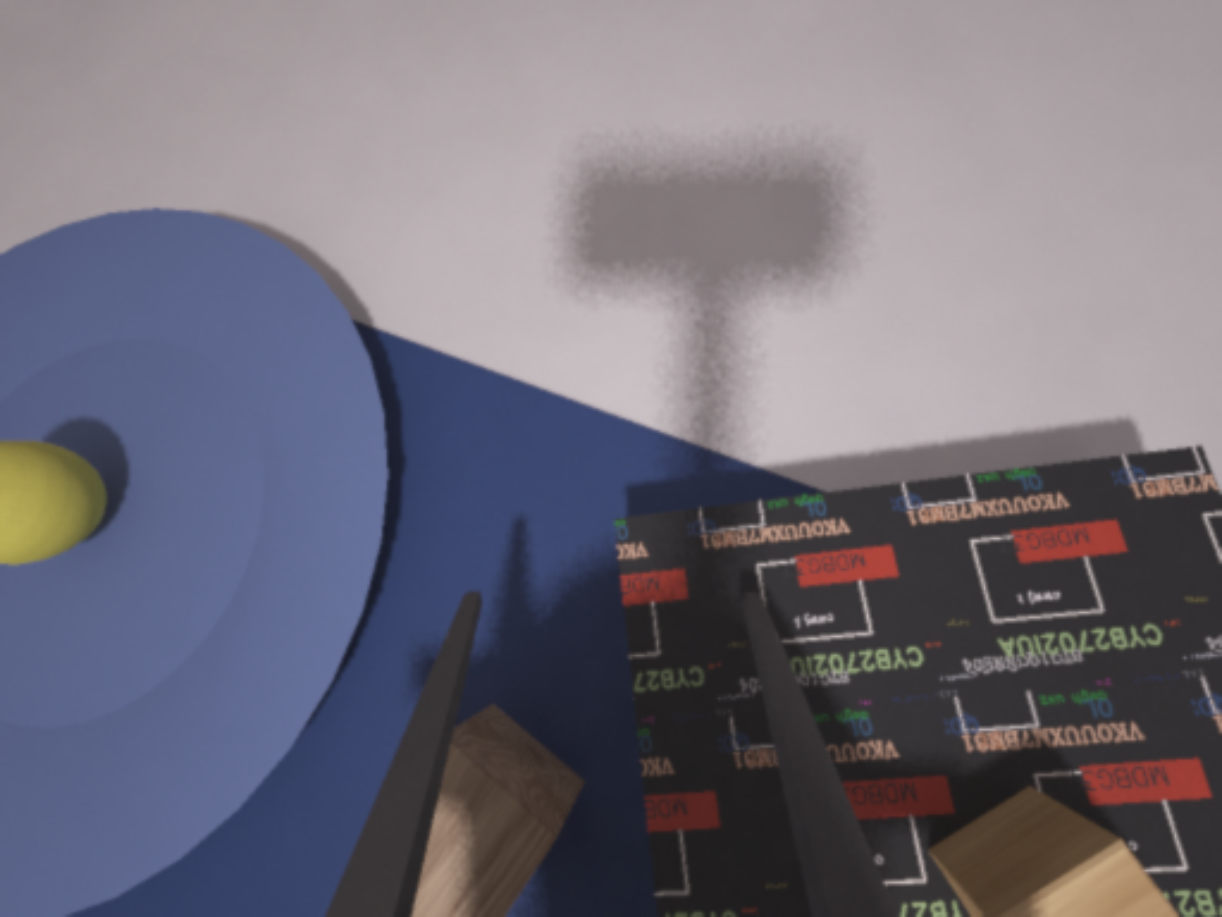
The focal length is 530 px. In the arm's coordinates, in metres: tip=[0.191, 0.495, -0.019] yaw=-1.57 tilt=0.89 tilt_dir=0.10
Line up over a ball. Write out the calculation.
Ball: pixel (46, 500)
Going straight down, the gripper lands at: (628, 593)
Error right in the image ≈ -0.189 m
Error up in the image ≈ 0.030 m
Image right, in the arm's axes = (cos(yaw), sin(yaw)) = (cos(-1.57), sin(-1.57)) = (0.001, -1.000)
Image up, in the arm's axes = (-sin(yaw), cos(yaw)) = (1.000, 0.001)
Move = error right × image right + error up × image up = -0.189 × (0.001, -1.000) + 0.030 × (1.000, 0.001) = (0.030, 0.189) m
Goal = tip + move = (0.191, 0.495) + (0.030, 0.189) = (0.221, 0.684) m
Distance to move = √(0.030² + 0.189²) = 0.191 m
Lined up before moving (within 0.02 m)? 0.191 ≥ 0.02, so no
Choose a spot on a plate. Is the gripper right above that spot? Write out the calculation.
Plate: pixel (184, 538)
Going straight down, the gripper lands at: (628, 593)
Error right in the image ≈ -0.164 m
Error up in the image ≈ 0.020 m
Image right, in the arm's axes = (cos(yaw), sin(yaw)) = (cos(-1.57), sin(-1.57)) = (0.001, -1.000)
Image up, in the arm's axes = (-sin(yaw), cos(yaw)) = (1.000, 0.001)
Move = error right × image right + error up × image up = -0.164 × (0.001, -1.000) + 0.020 × (1.000, 0.001) = (0.020, 0.164) m
Goal = tip + move = (0.191, 0.495) + (0.020, 0.164) = (0.211, 0.659) m
Distance to move = √(0.020² + 0.164²) = 0.165 m
Lined up (within 0.02 m)? 0.165 ≥ 0.02, so no
